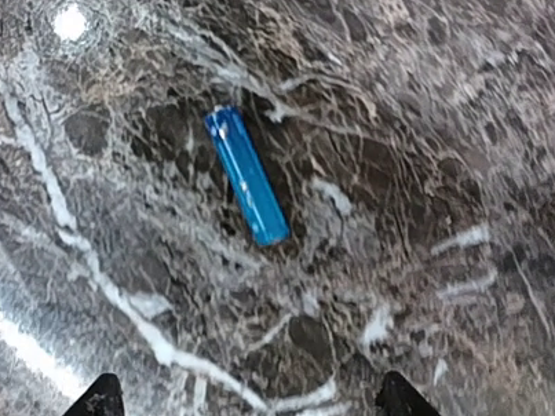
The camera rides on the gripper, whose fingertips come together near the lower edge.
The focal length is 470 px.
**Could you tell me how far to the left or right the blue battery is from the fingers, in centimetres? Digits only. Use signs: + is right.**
-0.4

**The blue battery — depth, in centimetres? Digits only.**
13.8

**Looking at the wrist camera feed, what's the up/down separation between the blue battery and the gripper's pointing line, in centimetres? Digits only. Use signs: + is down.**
-3.1

